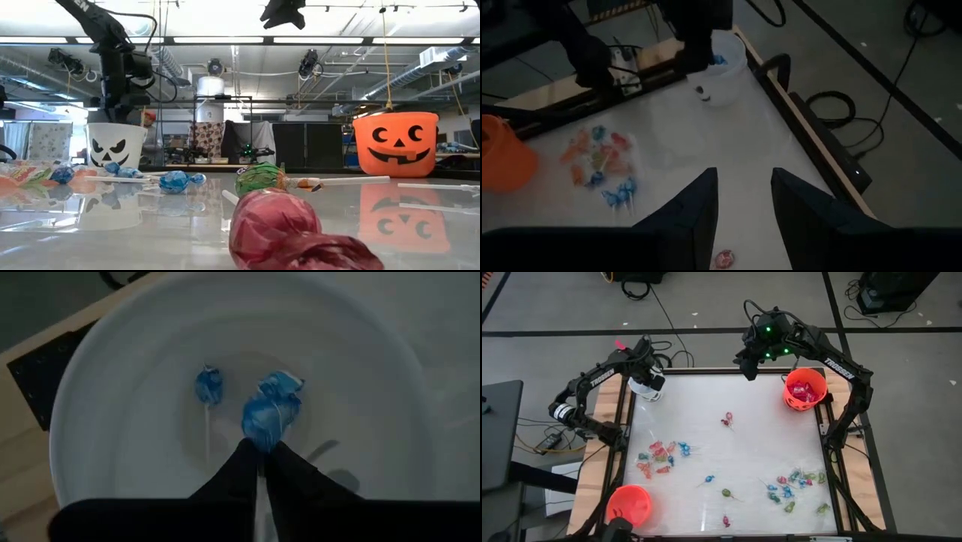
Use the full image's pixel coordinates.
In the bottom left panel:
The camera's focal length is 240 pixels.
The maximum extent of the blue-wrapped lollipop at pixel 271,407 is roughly 0.03m.
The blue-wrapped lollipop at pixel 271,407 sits 0.10m from the camera.
